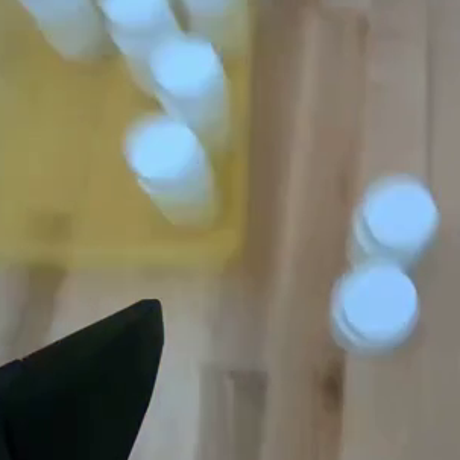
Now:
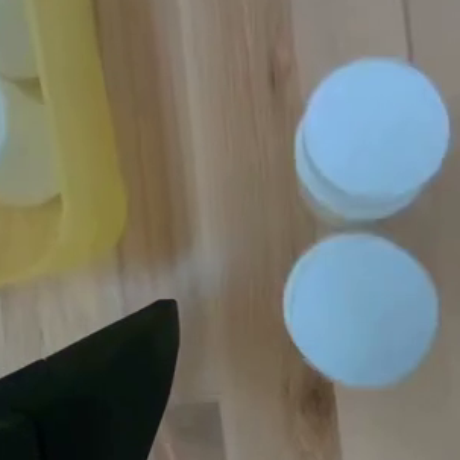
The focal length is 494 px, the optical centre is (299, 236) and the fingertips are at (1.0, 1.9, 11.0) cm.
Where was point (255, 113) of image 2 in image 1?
[328, 201]
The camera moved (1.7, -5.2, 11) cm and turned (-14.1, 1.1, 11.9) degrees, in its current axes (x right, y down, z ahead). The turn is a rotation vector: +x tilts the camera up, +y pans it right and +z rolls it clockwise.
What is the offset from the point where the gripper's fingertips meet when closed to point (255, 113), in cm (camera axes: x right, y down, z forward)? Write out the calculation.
Match in image 1: (328, 201)
Lens distortion: small
Corrected for the turn = (328, 201) rotated by (14.1, -1.1, -11.9) degrees = (298, 70)
Disparity in x = 298 - 255 = 43 px
Pixels from centre = 298 - 299 = -1 px
Depth = (focal length * move right - pixels from centre * move ahead) / disparity = (494 * 1.7 - (-1) * 11) / 43 = (839.8 - (-11)) / 43 = 850.8 / 43 = 19.8 cm
Right of the camera = (x - centre x) * depth / focal length = (255 - 299) * 19.8 / 494 = -1.8 cm
Down from the camera = (y - centre y) * depth / focal length = (113 - 236) * 19.8 / 494 = -4.9 cm
Offset = (right, down, depth) - fingertips = (-1.8, -4.9, 19.8) - (1.0, 1.9, 11.0) = (-2.8, -6.8, 8.8) cm
Between the fingers? no
